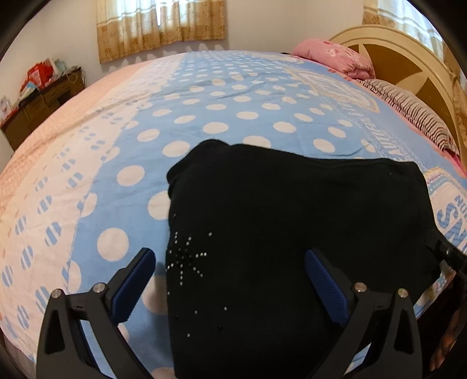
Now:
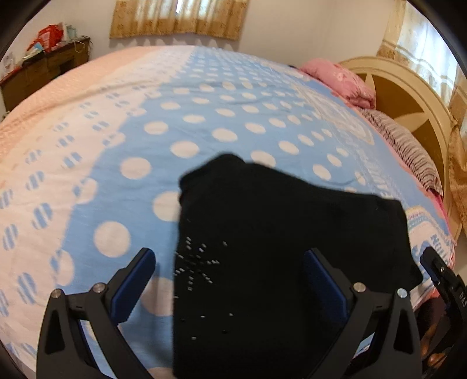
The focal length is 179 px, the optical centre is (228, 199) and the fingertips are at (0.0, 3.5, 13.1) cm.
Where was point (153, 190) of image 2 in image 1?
[148, 193]
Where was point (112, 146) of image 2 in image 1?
[108, 160]
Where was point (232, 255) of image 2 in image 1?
[223, 244]
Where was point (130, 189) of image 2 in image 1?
[126, 196]
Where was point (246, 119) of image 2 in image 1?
[237, 109]
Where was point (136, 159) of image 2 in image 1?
[131, 167]
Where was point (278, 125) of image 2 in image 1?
[272, 108]
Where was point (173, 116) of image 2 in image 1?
[164, 121]
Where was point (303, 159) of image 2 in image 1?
[301, 136]
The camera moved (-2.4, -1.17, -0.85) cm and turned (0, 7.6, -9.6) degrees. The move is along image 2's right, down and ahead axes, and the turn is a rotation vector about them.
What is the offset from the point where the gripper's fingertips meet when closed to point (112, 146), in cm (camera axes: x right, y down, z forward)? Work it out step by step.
Same point in image 1: (108, 160)
Lens distortion: too large to triangulate
Depth: about 16.5 cm
Right of the camera: about -13.1 cm
Down from the camera: about -5.9 cm
Offset = (right, down, depth) - fingertips = (-13.1, -5.9, 16.5) - (0.0, 3.5, 13.1) = (-13.1, -9.4, 3.4) cm
If I closed now, would that point be between the fingertips? no
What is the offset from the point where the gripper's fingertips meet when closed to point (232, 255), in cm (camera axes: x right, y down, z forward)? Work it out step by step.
Same point in image 1: (223, 244)
Lens distortion: small
With the camera's turn undone = (223, 244) rotated by (0, -7.6, 9.6) degrees = (192, 241)
Disparity in x = 192 - 232 = -40 px
Pixels from centre = 192 - 228 = -36 px
Depth = (focal length * move right - pixels from centre * move ahead) / disparity = (179 * (-2.4) - (-36) * (-0.85)) / (-40) = (-429.6 - 30.6) / (-40) = -460.2 / (-40) = 11.5 cm
Right of the camera = (x - centre x) * depth / focal length = (232 - 228) * 11.5 / 179 = 0.3 cm
Down from the camera = (y - centre y) * depth / focal length = (255 - 199) * 11.5 / 179 = 3.6 cm
Offset = (right, down, depth) - fingertips = (0.3, 3.6, 11.5) - (0.0, 3.5, 13.1) = (0.3, 0.1, -1.6) cm
If I closed now, would that point be between the fingertips? yes
